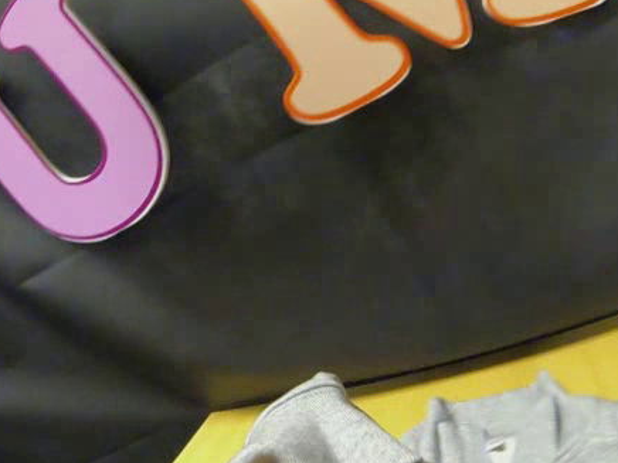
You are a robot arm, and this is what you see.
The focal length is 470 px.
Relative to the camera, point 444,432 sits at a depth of 37.1 cm.
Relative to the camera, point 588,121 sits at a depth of 35.3 cm.
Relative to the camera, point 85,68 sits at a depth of 42.8 cm.
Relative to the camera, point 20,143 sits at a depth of 47.4 cm.
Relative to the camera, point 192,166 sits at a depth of 46.3 cm.
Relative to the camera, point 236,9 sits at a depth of 38.9 cm.
